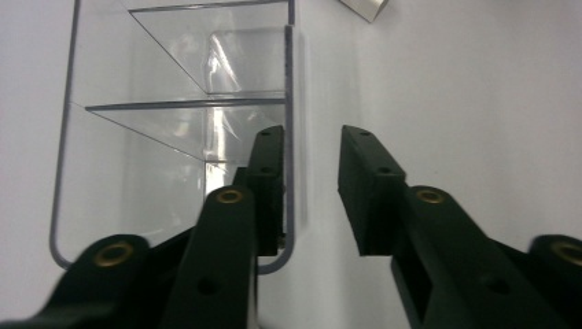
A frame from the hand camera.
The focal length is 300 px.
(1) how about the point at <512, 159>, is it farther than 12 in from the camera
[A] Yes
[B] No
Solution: B
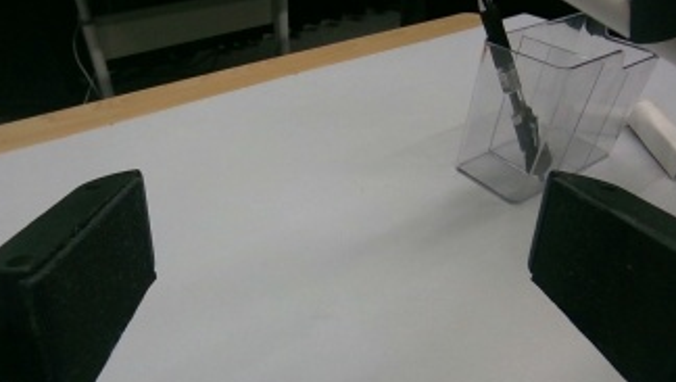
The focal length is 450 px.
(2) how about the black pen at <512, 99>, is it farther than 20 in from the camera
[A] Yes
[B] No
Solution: B
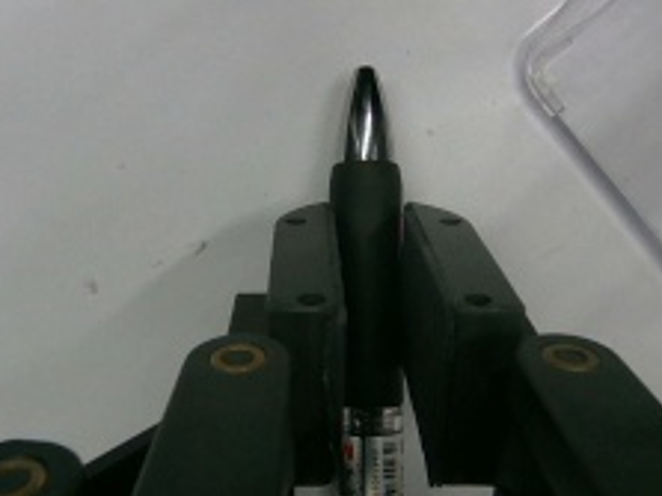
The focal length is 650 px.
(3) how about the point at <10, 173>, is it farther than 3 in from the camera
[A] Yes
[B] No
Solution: A
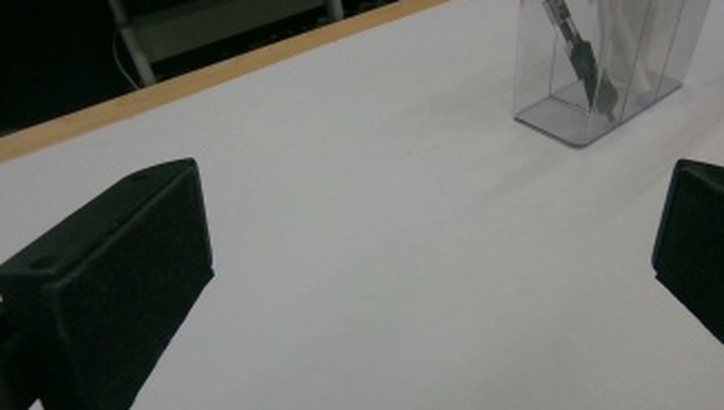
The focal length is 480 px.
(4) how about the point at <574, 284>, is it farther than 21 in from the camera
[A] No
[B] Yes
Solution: A
